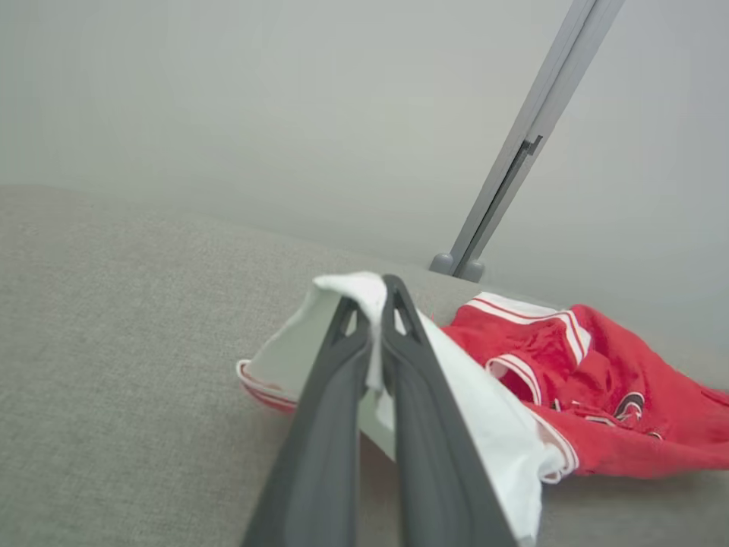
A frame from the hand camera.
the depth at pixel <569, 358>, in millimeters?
310mm

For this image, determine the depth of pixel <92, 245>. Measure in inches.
13.1in

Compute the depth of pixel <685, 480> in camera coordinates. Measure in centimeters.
27.5cm

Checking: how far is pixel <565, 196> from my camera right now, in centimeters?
66.6cm

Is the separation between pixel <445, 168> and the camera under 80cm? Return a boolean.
true

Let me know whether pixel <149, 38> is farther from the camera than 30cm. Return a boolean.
true

